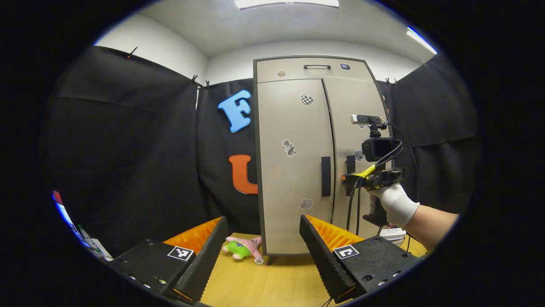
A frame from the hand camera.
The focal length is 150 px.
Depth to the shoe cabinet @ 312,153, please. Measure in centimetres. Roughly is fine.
50
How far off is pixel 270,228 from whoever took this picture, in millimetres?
512
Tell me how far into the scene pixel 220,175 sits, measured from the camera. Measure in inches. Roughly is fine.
40
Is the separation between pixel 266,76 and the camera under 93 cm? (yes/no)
Yes.
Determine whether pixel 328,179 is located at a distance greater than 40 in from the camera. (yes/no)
No.
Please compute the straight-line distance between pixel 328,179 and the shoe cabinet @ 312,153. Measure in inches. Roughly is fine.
5
